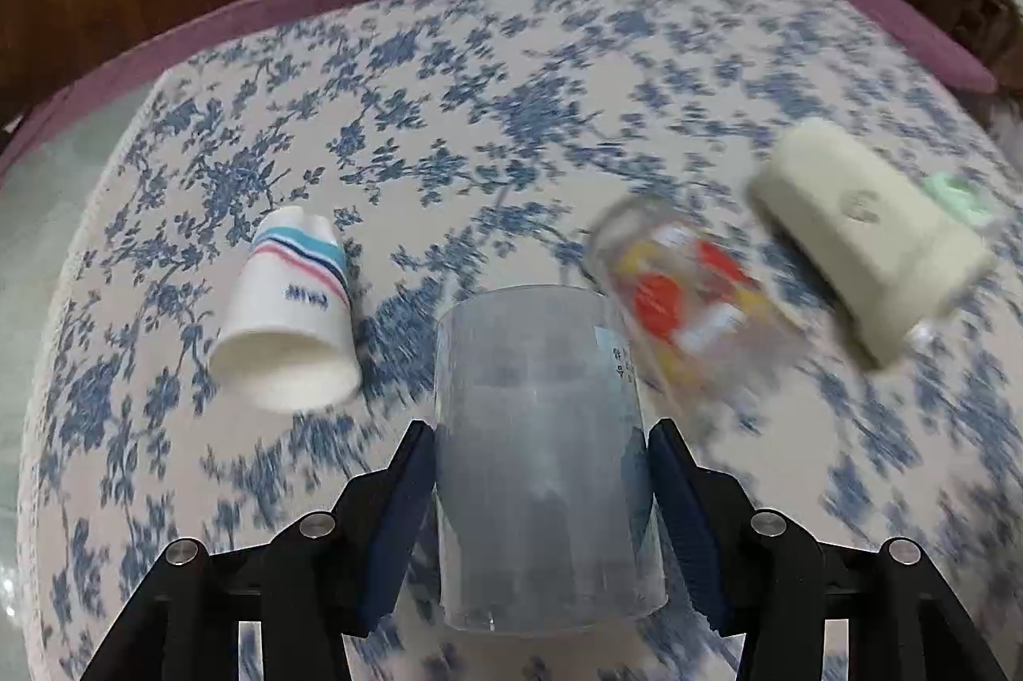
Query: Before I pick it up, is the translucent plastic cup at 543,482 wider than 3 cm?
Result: Yep
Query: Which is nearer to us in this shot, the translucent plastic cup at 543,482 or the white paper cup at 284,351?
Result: The translucent plastic cup is nearer.
